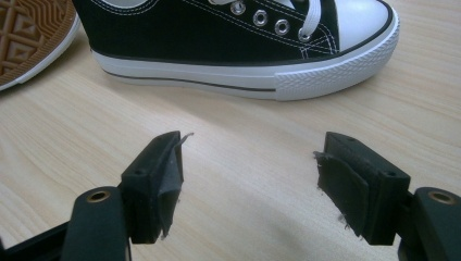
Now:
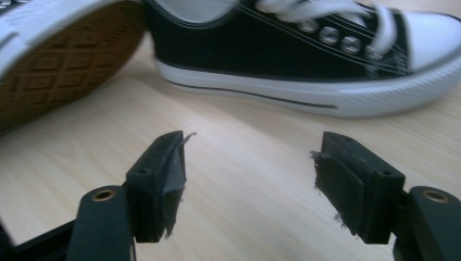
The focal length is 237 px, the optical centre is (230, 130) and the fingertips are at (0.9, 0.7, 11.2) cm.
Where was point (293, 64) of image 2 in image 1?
[229, 49]
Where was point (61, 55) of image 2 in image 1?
out of view
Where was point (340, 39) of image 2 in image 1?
[270, 21]
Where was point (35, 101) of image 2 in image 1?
out of view
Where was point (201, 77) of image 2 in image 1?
[141, 67]
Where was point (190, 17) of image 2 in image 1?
[121, 3]
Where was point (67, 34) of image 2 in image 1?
out of view
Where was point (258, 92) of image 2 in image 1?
[199, 80]
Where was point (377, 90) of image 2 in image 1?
[313, 72]
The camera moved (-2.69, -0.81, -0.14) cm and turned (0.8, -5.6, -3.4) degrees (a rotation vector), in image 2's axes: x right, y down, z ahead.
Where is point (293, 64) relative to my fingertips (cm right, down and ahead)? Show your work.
Match in image 1: (229, 49)
Lens distortion: small
Corrected for the turn = (229, 49) rotated by (-0.8, 5.6, 3.4) degrees = (257, 53)
Shift in x = 257 − 293 = -36 px
Pixels from centre = 257 − 230 = 27 px
Depth = (focal length × move right − pixels from centre × move ahead) / shift = (237 × (-2.69) − 27 × (-0.14)) / (-36) = (-637.53 − (-3.78)) / (-36) = -633.75 / (-36) = 17.6 cm
Right of the camera = (x − centre x) × depth / focal length = (293 − 230) × 17.6 / 237 = 4.7 cm
Down from the camera = (y − centre y) × depth / focal length = (64 − 130) × 17.6 / 237 = -4.9 cm
Offset = (right, down, depth) − fingertips = (4.7, -4.9, 17.6) − (0.9, 0.7, 11.2) = (3.8, -5.6, 6.4) cm
Between the fingers? no
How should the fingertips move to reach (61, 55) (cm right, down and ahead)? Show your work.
Match in image 1: out of view, so can't triangulate
Depth by eye ≈ 18.4 cm
Right of the camera ≈ -13.3 cm
Down from the camera ≈ -5.9 cm
Offset = (right, down, depth) − fingertips = (-13.3, -5.9, 18.4) − (0.9, 0.7, 11.2) = (-14.2, -6.6, 7.2) cm
Between the fingers? no
